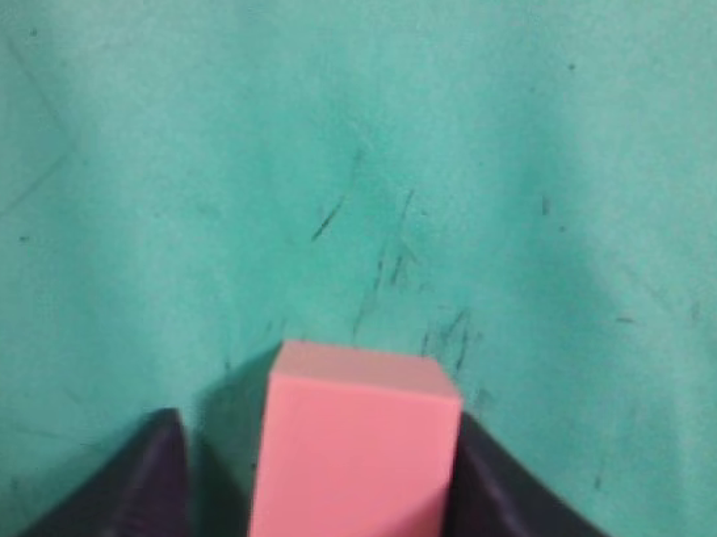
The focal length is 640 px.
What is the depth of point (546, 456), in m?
0.136
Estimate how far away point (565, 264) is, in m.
0.133
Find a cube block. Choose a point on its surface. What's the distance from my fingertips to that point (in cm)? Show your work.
Where the fingertips would meet: at (307, 410), depth ≈ 12.1 cm
Cube block: at (361, 424), depth ≈ 10.3 cm
Forward = object depth - fingertip depth = 10.3 - 12.1 = -1.8 cm
Right of the fingertips ≈ 0.9 cm
Down from the fingertips ≈ -0.2 cm
Straight-line distance = √(forward² + right² + down²) = √((-1.8)² + 0.9² + (-0.2)²) = 2.0 cm
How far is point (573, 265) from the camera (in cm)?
13.3
